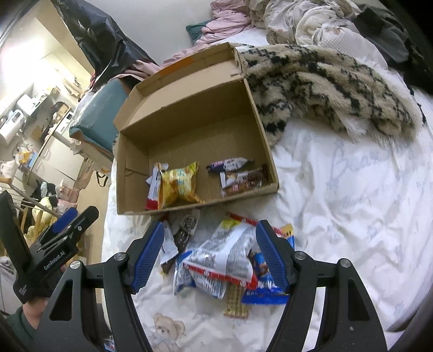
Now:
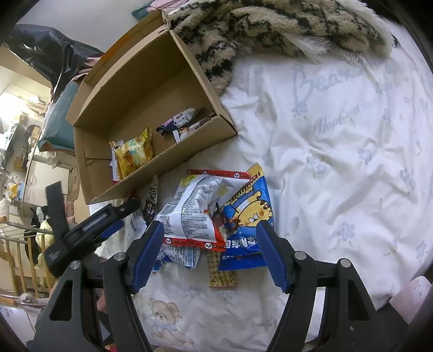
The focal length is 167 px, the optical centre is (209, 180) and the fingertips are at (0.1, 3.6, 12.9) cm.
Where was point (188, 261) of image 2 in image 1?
[216, 291]
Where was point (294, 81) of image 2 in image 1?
[333, 157]
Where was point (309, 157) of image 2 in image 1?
[329, 225]
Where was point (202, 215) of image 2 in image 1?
[246, 260]
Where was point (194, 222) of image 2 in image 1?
[238, 264]
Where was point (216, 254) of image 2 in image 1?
[238, 289]
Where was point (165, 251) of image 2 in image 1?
[196, 278]
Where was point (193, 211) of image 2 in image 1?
[240, 255]
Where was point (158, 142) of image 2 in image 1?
[202, 177]
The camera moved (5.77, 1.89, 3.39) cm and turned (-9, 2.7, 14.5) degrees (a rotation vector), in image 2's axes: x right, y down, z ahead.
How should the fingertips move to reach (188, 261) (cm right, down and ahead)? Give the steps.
Match in image 1: (216, 291)
Lens distortion: too large to triangulate
Depth ≈ 17.7 cm
Right of the camera ≈ -2.4 cm
Down from the camera ≈ 9.4 cm
From the fingertips = (right, down, depth) − fingertips = (-2.4, 9.4, 17.7) − (0.1, 3.6, 12.9) = (-2.5, 5.8, 4.8) cm
Would closing now pinch that exact spot? no
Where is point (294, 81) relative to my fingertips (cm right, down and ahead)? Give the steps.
Match in image 1: (333, 157)
Lens distortion: too large to triangulate
Depth ≈ 19.0 cm
Right of the camera ≈ 12.4 cm
Down from the camera ≈ -14.4 cm
From the fingertips = (right, down, depth) − fingertips = (12.4, -14.4, 19.0) − (0.1, 3.6, 12.9) = (12.3, -18.0, 6.1) cm
Would closing now pinch that exact spot? no
